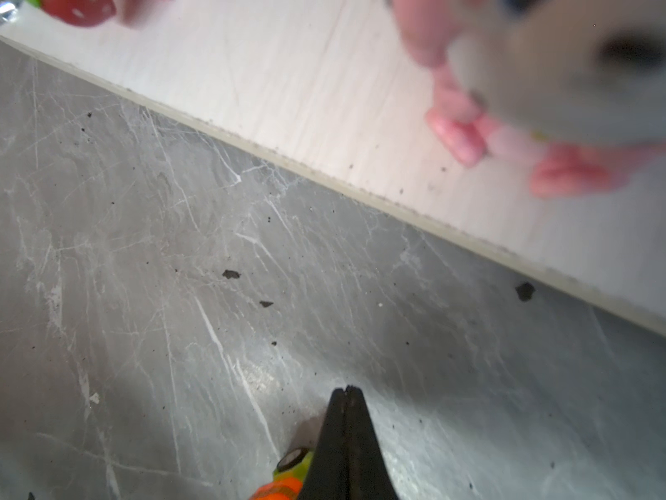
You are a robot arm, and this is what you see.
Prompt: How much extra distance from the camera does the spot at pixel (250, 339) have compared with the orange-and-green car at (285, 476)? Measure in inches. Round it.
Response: About 1 in.

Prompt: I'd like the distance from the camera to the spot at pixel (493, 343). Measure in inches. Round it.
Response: About 5 in.

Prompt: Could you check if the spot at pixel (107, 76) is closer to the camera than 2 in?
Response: No.

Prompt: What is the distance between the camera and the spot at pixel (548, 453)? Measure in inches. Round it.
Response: About 4 in.

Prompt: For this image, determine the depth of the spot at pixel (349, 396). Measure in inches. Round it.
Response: About 3 in.

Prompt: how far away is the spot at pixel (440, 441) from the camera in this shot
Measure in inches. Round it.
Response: About 5 in.

